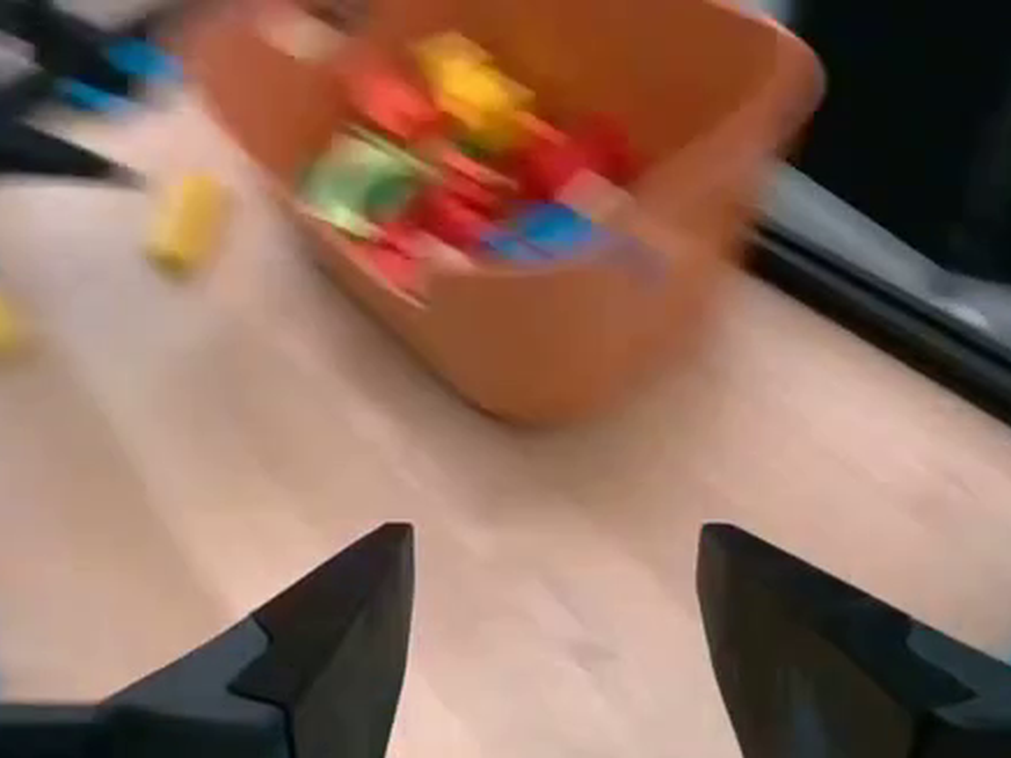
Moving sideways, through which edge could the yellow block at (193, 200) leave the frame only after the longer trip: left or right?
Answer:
right
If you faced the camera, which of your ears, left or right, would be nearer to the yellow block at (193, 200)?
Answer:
right
